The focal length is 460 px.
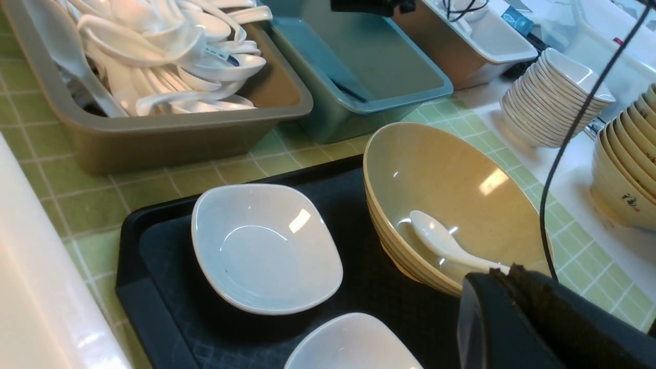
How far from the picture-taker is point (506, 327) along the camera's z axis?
91 millimetres

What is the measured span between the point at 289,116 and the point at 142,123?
5.34 inches

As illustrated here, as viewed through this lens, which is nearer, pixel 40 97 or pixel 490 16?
pixel 40 97

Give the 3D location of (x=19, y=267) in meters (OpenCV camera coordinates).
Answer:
(-0.132, 0.033, 0.198)

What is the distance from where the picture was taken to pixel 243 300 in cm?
34.7

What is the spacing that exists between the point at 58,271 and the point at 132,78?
254mm

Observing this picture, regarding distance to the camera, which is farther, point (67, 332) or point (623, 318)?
point (623, 318)

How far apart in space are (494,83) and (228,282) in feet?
2.576

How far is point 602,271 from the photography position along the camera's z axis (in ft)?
2.175

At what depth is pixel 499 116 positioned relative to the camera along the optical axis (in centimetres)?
86.1

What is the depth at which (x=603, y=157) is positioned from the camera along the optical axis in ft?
2.517

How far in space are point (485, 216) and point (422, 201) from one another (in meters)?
0.072

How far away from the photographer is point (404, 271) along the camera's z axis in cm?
47.1

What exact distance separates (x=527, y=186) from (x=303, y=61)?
1.422 feet

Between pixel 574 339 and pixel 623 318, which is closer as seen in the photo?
pixel 574 339

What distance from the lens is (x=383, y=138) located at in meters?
0.485

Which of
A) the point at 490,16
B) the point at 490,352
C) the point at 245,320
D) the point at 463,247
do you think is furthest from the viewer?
the point at 490,16

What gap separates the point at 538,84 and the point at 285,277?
567 mm

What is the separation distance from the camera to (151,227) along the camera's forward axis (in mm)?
381

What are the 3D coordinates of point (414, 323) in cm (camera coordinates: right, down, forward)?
(8.1, 12.7, 44.1)

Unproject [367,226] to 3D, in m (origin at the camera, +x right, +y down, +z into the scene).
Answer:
(0.041, 0.040, 0.500)

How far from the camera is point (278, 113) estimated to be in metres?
0.415

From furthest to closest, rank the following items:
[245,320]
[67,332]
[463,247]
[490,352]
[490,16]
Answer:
[490,16] > [463,247] > [245,320] > [67,332] > [490,352]
